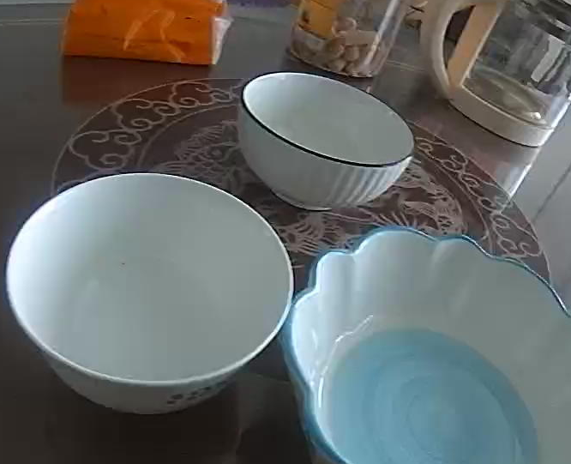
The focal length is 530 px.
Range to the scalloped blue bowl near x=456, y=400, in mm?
Estimated at 242 mm.
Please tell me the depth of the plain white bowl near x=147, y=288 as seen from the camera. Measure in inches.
Estimated at 9.2 in.
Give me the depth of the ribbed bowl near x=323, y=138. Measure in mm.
That's 361 mm.
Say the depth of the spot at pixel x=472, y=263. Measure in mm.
I'd say 269 mm.
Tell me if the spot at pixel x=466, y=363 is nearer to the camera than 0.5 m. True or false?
True
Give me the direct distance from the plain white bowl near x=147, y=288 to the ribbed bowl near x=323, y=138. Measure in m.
Somewhere around 0.178 m.
